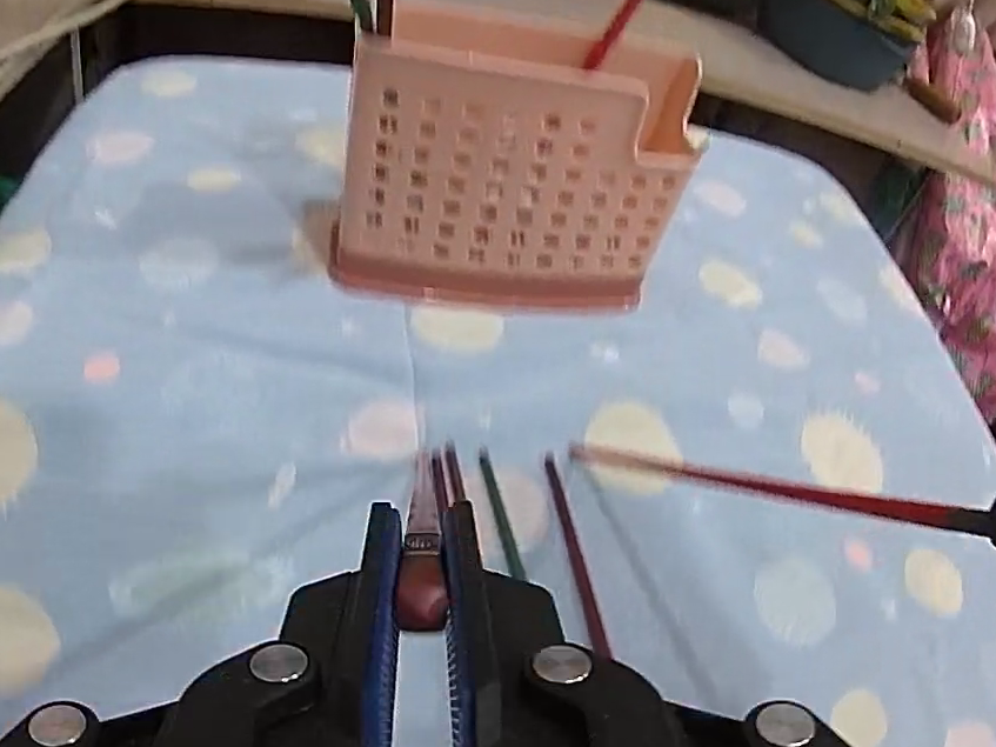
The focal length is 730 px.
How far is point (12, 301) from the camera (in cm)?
35.1
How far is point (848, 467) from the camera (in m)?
0.361
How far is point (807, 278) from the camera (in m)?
0.485
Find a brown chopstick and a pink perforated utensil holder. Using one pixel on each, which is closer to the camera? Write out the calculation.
Brown chopstick: at (579, 566), depth ≈ 30.1 cm
Pink perforated utensil holder: at (507, 173), depth ≈ 34.6 cm
Comparison: 30.1 < 34.6
Answer: brown chopstick
